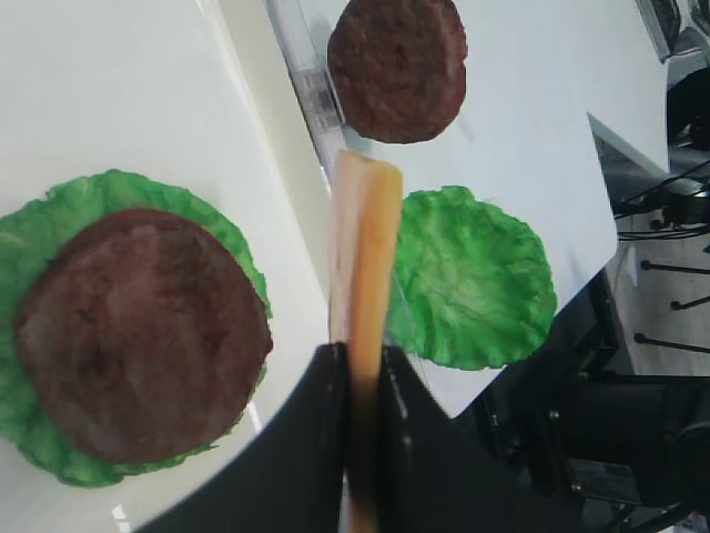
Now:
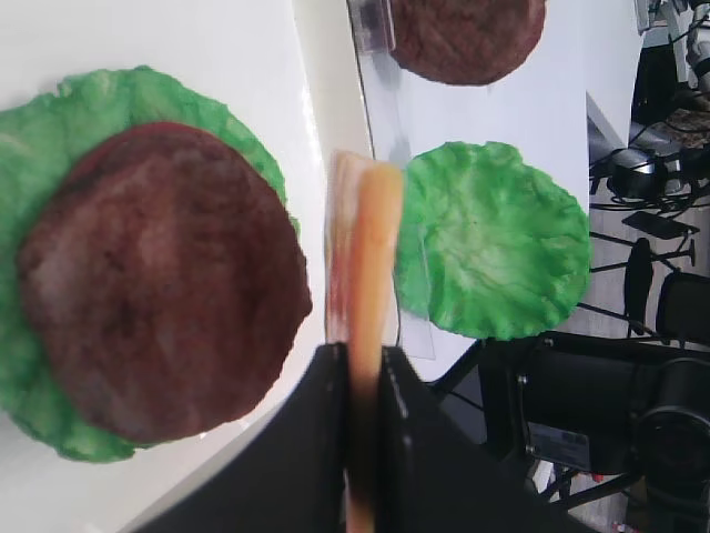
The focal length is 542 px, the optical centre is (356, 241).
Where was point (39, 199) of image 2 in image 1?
[34, 277]
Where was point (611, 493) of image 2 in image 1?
[671, 525]
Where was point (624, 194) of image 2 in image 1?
[682, 221]
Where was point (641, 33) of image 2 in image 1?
[664, 61]
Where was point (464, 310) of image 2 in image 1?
[456, 344]
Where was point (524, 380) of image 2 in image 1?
[555, 414]
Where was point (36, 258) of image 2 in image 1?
[23, 318]
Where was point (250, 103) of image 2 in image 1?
[221, 185]
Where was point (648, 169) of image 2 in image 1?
[705, 194]
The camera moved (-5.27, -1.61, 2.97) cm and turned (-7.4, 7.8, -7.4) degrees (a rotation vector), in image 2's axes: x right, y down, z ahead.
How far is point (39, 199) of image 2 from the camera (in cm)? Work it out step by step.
Same point in image 1: (34, 277)
Lens distortion: small
Corrected for the turn = (34, 277) rotated by (7.4, -7.8, 7.4) degrees = (-75, 156)
Shift in x = -75 − 39 = -114 px
Pixels from centre = -75 − 356 = -431 px
Depth = (focal length × move right − pixels from centre × move ahead) / shift = (542 × (-5.27) − (-431) × 2.97) / (-114) = (-2856.34 − (-1280.07)) / (-114) = -1576.27 / (-114) = 13.8 cm
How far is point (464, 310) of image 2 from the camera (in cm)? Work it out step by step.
Same point in image 1: (456, 344)
Lens distortion: small
Corrected for the turn = (456, 344) rotated by (7.4, -7.8, 7.4) degrees = (371, 279)
Shift in x = 371 − 464 = -93 px
Pixels from centre = 371 − 356 = 15 px
Depth = (focal length × move right − pixels from centre × move ahead) / shift = (542 × (-5.27) − 15 × 2.97) / (-93) = (-2856.34 − 44.55) / (-93) = -2900.89 / (-93) = 31.2 cm
